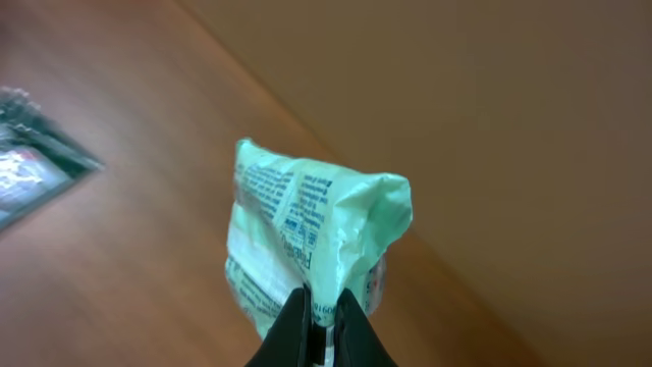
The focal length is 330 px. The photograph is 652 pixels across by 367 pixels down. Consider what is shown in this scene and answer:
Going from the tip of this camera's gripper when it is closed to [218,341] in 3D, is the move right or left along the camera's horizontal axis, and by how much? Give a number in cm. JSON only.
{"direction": "left", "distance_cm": 12.0}

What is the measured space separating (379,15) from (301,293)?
1.217 feet

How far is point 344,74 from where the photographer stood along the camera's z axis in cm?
45.8

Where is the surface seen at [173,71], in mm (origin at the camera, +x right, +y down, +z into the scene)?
(-232, -172, 511)

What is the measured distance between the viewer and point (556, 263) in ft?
1.399

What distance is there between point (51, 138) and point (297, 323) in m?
0.469

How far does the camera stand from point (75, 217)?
1.229 ft

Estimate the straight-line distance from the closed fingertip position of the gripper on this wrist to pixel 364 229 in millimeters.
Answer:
25

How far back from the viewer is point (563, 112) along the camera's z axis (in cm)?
32.1

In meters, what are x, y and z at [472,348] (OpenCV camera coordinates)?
(0.231, 0.256, 0.507)

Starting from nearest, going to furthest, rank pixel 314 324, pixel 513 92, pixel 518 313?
pixel 314 324 < pixel 513 92 < pixel 518 313

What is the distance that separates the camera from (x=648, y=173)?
310 mm

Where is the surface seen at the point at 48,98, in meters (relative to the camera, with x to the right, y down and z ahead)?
(-0.352, -0.108, 0.420)

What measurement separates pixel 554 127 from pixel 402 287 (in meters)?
0.299

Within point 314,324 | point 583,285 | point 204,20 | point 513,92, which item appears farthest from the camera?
point 204,20

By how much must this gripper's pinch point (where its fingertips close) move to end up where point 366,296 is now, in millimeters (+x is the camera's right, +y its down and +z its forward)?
(14, 0, 8)

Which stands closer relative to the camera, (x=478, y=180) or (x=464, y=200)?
(x=478, y=180)

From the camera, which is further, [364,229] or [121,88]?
[121,88]

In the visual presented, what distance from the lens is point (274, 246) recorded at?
117 mm

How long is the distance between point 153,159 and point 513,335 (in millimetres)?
628

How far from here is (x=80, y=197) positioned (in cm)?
38.5

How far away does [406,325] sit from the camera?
0.480m

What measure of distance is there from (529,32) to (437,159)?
0.601 ft

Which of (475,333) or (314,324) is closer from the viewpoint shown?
(314,324)

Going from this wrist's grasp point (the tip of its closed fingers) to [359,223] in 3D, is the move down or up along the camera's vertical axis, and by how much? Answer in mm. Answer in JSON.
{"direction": "up", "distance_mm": 23}

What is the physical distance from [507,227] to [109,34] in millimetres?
640

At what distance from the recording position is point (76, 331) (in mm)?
331
